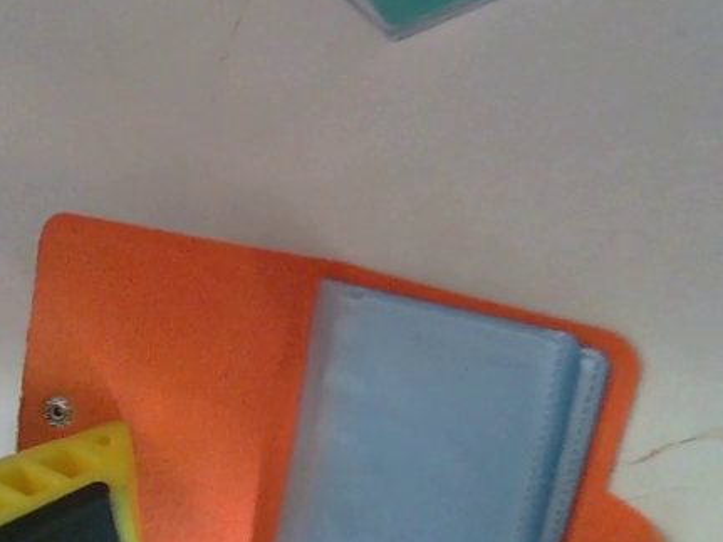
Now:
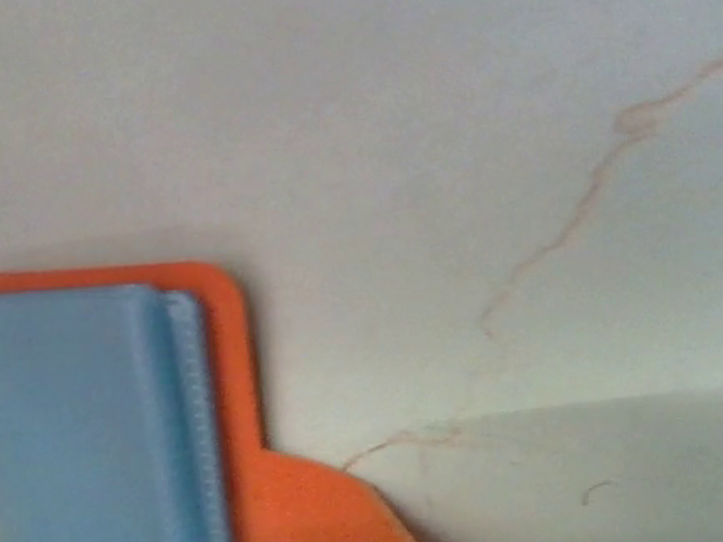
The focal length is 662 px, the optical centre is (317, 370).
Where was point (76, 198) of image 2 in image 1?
[439, 219]
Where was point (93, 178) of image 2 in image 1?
[459, 205]
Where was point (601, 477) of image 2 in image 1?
out of view
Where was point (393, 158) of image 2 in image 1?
out of view
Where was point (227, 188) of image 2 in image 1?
[585, 223]
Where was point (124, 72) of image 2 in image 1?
[508, 129]
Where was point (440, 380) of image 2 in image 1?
out of view
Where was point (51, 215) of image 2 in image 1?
[412, 230]
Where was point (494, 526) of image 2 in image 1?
out of view
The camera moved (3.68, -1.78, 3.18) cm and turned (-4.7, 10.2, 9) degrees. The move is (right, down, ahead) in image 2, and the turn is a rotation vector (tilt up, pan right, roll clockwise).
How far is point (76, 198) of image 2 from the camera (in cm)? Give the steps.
Same point in image 1: (439, 219)
Lens distortion: small
Without the rotation = (439, 219) rotated by (4.7, -10.2, -9) degrees = (292, 155)
Shift in x = 292 − 76 = 216 px
Pixels from centre = 292 − 317 = -25 px
Depth = (focal length × move right − pixels from centre × move ahead) ÷ shift = (662 × 3.68 − (-25) × 3.18) ÷ 216 = (2436.16 − (-79.5)) ÷ 216 = 2515.66 ÷ 216 = 11.6 cm
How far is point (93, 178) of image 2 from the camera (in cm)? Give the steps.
Same point in image 1: (459, 205)
Lens distortion: small
Without the rotation = (459, 205) rotated by (4.7, -10.2, -9) degrees = (310, 138)
Shift in x = 310 − 93 = 217 px
Pixels from centre = 310 − 317 = -7 px
Depth = (focal length × move right − pixels from centre × move ahead) ÷ shift = (662 × 3.68 − (-7) × 3.18) ÷ 217 = (2436.16 − (-22.26)) ÷ 217 = 2458.42 ÷ 217 = 11.3 cm
